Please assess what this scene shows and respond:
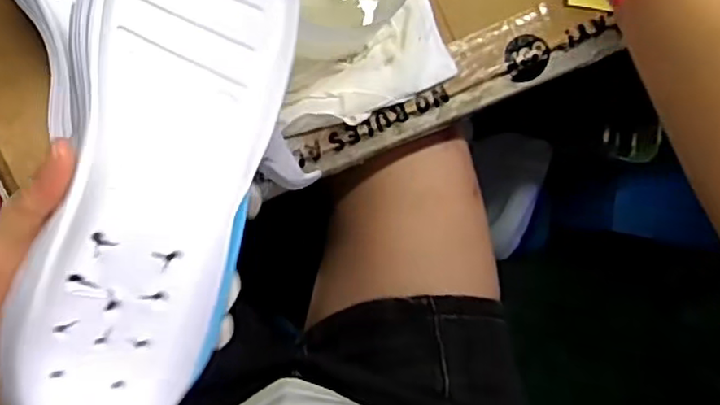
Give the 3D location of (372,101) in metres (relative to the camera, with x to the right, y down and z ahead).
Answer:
(0.007, -0.070, 0.446)

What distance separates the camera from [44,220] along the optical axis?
0.23 m

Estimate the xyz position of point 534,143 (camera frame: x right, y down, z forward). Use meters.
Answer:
(0.256, -0.092, 1.028)

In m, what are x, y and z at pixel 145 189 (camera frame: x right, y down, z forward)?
(-0.089, -0.005, 0.259)

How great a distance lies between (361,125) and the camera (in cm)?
45.8

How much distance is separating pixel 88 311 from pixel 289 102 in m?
0.22

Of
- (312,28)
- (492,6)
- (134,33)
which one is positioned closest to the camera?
(134,33)

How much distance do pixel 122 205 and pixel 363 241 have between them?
0.995 feet

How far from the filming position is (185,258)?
268 mm

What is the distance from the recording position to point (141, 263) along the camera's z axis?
0.850ft

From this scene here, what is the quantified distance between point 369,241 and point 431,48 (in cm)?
16.4

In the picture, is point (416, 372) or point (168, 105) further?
point (416, 372)

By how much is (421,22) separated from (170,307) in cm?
28.6

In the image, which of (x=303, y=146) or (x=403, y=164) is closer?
(x=303, y=146)

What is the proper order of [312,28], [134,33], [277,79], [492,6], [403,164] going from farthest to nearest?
[403,164]
[492,6]
[312,28]
[277,79]
[134,33]

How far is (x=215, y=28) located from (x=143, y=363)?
14.6 cm

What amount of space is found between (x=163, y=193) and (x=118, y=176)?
0.02 m

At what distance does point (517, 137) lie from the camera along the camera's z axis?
104.9 cm

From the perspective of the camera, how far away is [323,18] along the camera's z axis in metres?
0.43

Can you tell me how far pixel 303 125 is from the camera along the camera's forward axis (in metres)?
0.43

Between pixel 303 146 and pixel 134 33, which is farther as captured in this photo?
pixel 303 146

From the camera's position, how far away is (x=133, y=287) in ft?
0.84

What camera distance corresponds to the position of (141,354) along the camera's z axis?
26.5 cm
